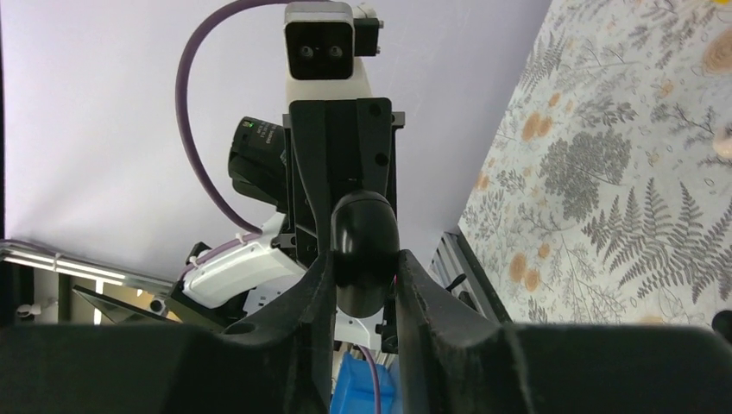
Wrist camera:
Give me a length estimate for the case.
4.9cm
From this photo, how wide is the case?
2.2cm
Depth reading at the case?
12.7cm
